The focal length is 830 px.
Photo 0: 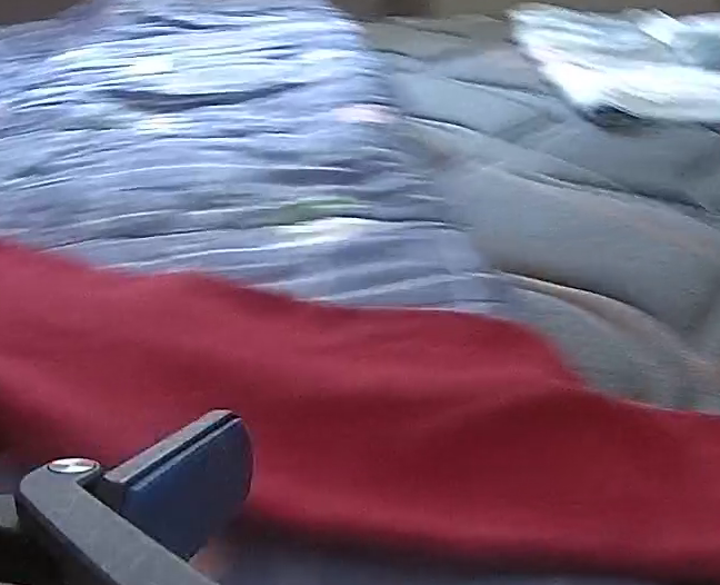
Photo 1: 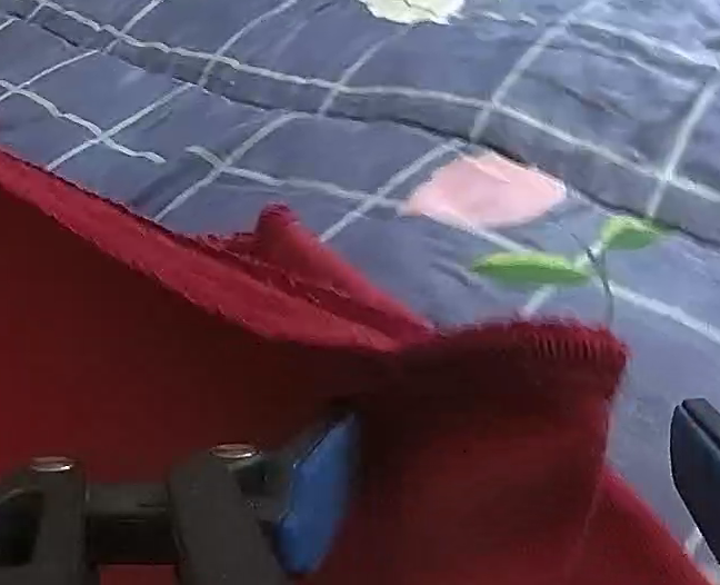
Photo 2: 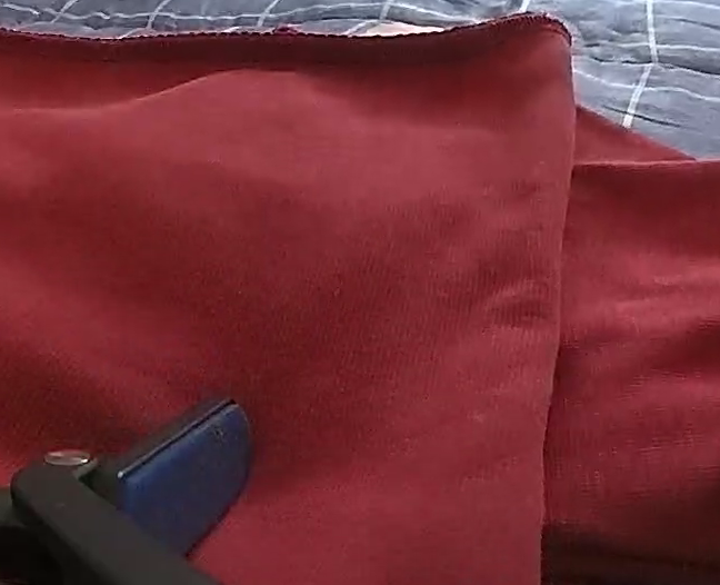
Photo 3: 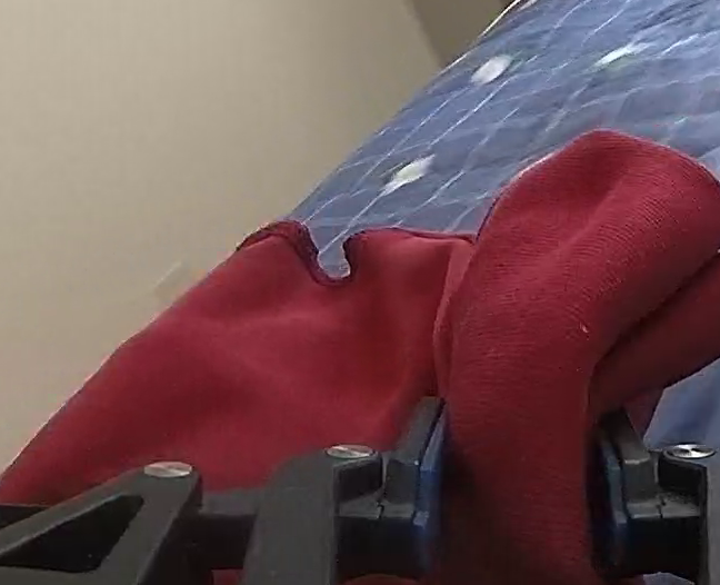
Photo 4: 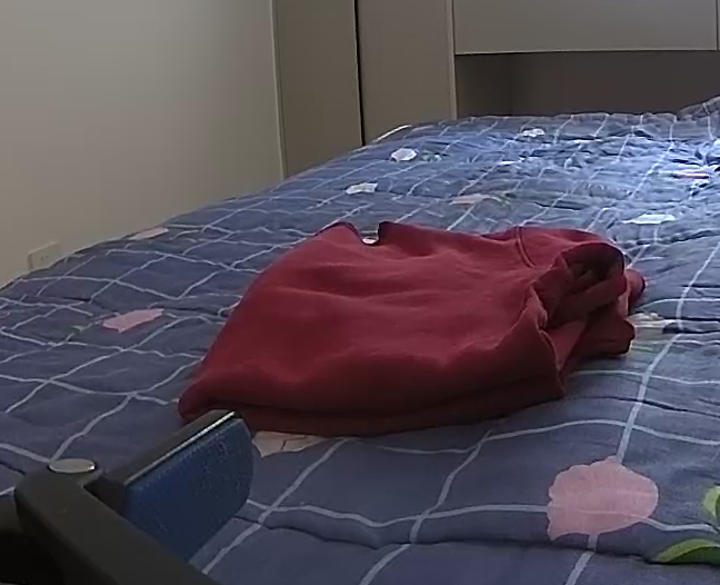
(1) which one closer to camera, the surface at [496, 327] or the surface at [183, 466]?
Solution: surface at [183, 466]
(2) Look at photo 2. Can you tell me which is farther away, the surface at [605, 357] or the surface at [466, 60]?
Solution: surface at [466, 60]
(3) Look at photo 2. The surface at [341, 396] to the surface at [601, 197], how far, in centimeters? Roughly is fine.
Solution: 10
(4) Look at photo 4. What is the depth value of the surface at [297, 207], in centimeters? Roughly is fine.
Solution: 94
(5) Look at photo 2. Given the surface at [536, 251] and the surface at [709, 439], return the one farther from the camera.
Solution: surface at [536, 251]
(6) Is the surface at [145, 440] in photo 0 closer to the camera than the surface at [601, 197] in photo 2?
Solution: Nope
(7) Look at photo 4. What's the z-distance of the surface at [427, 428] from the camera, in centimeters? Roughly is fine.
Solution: 39
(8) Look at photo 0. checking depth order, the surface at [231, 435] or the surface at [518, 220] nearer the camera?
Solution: surface at [231, 435]
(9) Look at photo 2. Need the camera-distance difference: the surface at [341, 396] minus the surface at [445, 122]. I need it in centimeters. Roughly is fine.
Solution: -8
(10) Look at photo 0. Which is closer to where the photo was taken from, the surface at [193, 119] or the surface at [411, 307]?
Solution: surface at [411, 307]
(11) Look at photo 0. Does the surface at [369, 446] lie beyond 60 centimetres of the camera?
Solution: Nope
